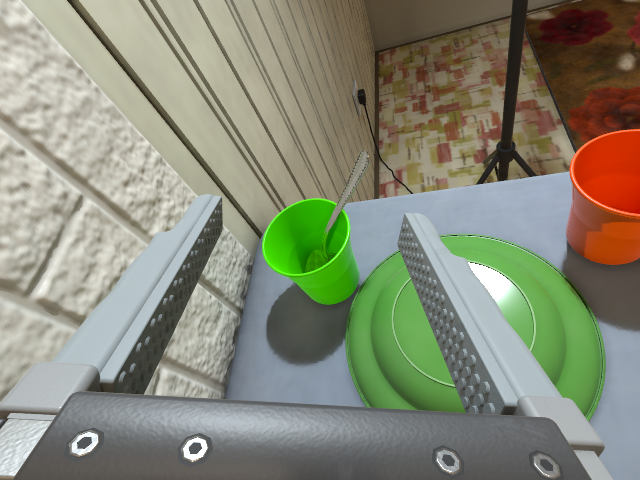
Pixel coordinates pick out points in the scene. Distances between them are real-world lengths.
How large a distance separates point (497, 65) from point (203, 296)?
5.679 feet

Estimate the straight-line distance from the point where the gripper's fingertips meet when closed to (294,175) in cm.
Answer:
47.7

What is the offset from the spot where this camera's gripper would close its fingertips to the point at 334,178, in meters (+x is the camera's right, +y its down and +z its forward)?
(0.038, -0.138, 0.715)

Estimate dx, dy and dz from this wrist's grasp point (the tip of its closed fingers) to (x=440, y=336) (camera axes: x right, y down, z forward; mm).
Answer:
(40, 38, -54)

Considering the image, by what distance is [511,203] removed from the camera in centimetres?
38.3

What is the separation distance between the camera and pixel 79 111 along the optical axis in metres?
0.248

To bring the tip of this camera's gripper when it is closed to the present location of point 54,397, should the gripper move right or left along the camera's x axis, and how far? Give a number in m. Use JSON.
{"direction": "left", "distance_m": 0.044}

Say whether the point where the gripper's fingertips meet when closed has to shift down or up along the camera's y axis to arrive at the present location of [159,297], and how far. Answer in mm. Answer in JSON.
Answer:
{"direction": "down", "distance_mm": 24}

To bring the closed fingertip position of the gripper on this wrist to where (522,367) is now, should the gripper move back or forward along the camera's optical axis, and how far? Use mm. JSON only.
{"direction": "back", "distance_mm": 81}

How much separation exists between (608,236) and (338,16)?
3.628 ft

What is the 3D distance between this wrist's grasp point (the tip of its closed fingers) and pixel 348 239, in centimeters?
15.3

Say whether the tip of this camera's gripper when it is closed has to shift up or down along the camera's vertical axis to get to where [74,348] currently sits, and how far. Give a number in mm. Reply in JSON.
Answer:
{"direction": "down", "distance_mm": 32}

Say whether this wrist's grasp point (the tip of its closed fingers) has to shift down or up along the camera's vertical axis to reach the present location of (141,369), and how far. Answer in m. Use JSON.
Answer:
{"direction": "down", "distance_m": 0.039}

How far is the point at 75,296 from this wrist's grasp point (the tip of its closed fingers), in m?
0.170

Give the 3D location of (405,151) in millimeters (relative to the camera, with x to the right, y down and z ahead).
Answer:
(346, -358, 1497)

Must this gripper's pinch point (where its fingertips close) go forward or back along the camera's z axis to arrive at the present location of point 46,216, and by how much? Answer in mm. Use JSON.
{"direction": "forward", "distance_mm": 52}

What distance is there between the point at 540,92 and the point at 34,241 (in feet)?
5.569

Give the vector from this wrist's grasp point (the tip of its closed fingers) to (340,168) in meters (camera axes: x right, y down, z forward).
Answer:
(0.056, -0.176, 0.785)

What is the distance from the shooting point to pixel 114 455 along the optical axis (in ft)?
0.167

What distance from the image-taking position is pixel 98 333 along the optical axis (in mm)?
83
